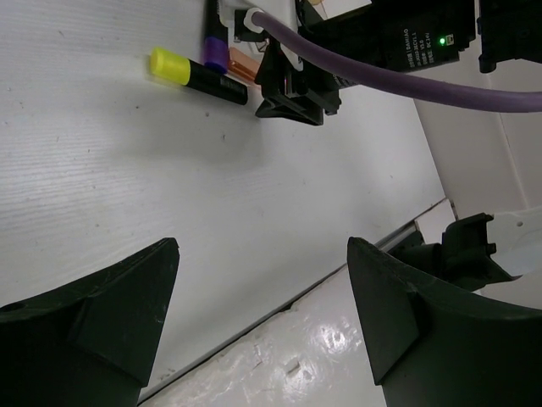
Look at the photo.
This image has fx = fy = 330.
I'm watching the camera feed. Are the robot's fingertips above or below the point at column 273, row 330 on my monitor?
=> Above.
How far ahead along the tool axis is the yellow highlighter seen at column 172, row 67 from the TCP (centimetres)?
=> 20.2 centimetres.
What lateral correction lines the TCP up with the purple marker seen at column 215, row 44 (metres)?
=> Left: 0.052 metres.
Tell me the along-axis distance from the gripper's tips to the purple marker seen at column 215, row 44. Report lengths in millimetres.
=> 261 millimetres.
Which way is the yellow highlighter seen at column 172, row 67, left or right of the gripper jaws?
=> Left.
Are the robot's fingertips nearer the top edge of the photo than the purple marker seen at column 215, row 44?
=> No.
